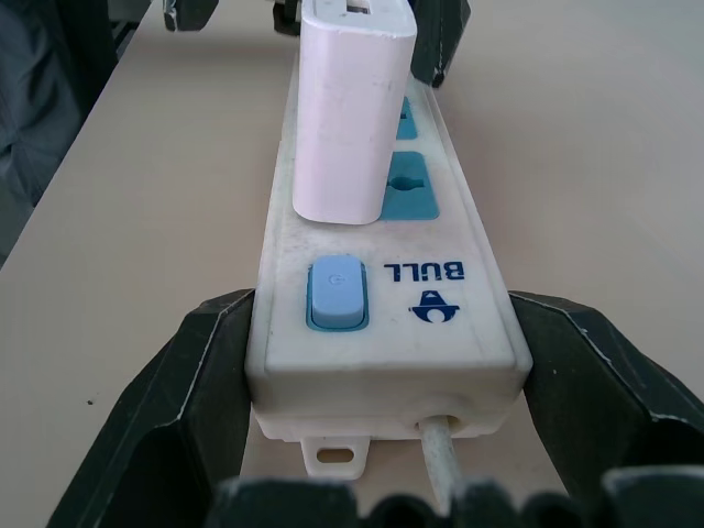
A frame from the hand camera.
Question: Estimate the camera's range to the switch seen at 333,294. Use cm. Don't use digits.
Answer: nine centimetres

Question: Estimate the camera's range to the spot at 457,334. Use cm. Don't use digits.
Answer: nine centimetres

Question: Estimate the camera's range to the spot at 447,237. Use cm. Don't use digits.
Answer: ten centimetres

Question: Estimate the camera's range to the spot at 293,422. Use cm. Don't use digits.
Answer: nine centimetres

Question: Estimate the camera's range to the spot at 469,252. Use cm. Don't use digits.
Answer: ten centimetres

